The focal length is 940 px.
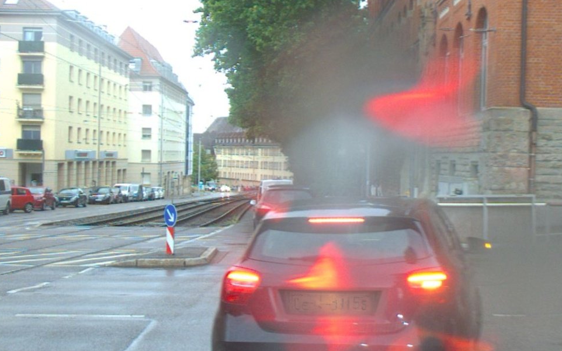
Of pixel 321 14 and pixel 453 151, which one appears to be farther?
pixel 321 14

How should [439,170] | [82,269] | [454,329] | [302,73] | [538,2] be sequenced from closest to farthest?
[454,329] < [82,269] < [538,2] < [439,170] < [302,73]

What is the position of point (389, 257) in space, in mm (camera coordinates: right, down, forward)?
(674, 486, 5863)

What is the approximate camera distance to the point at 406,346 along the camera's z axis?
5688mm

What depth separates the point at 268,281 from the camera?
236 inches

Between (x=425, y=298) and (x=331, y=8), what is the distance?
44.4 metres

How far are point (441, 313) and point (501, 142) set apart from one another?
2018 cm

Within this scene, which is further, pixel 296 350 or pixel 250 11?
pixel 250 11

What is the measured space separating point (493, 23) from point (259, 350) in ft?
71.0

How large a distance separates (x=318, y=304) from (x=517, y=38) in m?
20.8

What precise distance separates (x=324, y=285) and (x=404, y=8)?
1998 inches

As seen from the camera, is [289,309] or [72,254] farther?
[72,254]

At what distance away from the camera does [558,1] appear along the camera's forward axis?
25.3 m

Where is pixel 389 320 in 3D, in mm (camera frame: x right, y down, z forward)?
(662, 845, 5738)

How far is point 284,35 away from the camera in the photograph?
157ft

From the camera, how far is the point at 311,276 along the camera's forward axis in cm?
588

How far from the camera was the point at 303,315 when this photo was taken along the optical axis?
232 inches

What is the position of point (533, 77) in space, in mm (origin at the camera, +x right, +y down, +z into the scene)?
(6769, -2503, 25365)

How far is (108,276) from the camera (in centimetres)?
1587

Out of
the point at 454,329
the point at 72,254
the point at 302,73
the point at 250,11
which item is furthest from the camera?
the point at 302,73

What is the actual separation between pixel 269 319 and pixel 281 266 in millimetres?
330

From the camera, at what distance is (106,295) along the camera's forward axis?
13.3 m

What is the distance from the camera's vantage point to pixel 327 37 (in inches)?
2127
